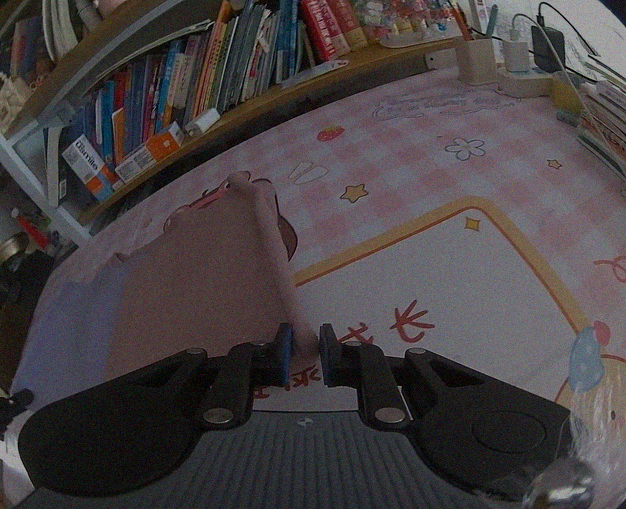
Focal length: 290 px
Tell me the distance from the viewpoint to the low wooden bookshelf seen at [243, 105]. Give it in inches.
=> 18.8 inches
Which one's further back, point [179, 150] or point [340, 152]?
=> point [179, 150]
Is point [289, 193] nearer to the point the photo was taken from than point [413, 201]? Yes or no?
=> no
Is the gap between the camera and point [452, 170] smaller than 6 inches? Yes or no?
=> no
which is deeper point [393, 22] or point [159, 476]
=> point [393, 22]
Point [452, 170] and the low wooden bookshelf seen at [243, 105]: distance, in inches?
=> 15.9 inches
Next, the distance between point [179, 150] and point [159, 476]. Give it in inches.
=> 20.8 inches
